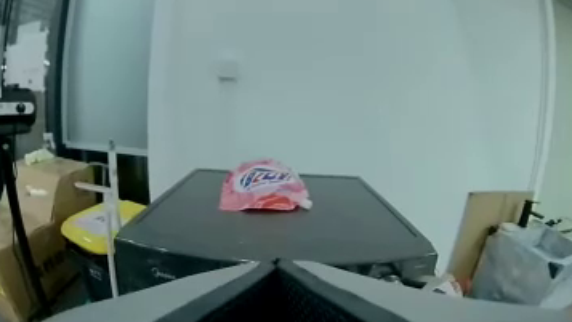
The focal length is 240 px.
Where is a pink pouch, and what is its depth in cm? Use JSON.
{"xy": [261, 188], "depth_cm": 57.7}
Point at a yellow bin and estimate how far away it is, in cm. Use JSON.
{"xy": [98, 226], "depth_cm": 87.6}
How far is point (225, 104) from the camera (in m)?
1.057
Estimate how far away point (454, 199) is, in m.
1.109
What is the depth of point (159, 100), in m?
1.043
